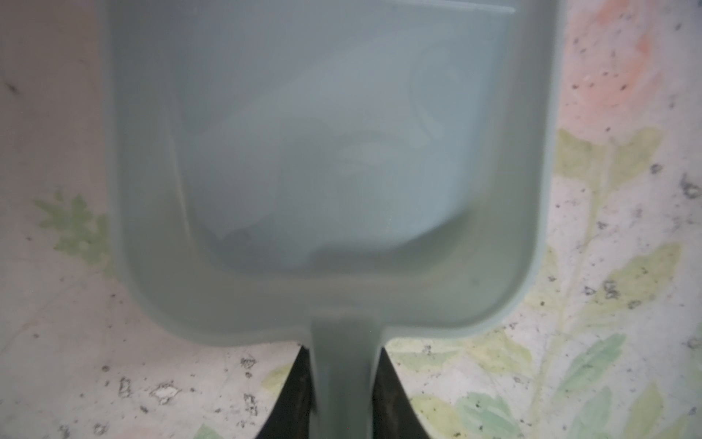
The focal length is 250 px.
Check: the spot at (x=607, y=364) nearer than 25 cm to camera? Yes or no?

Yes.

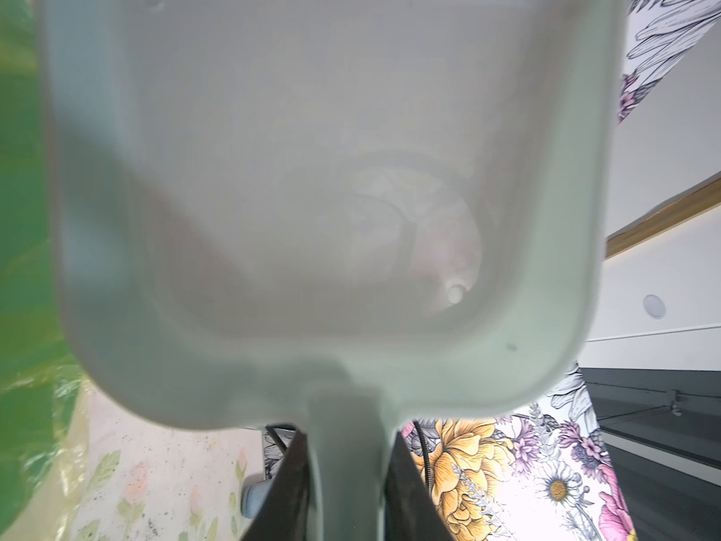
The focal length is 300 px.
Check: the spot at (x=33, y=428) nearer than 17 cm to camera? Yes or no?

Yes.

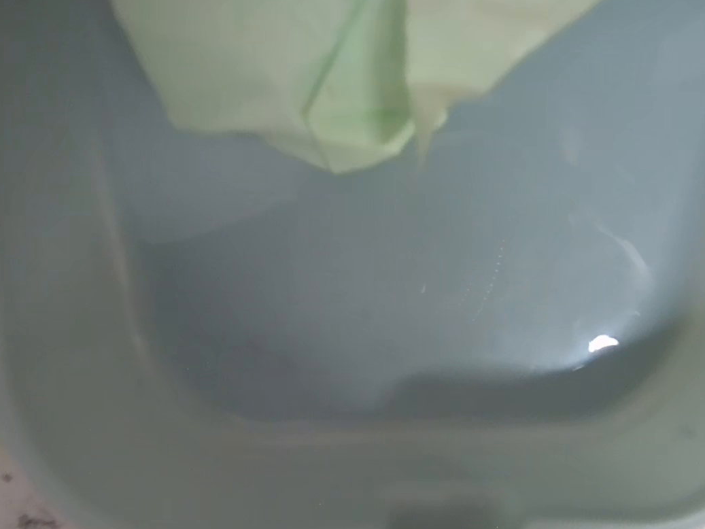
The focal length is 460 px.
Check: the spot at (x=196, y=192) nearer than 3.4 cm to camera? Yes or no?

No.

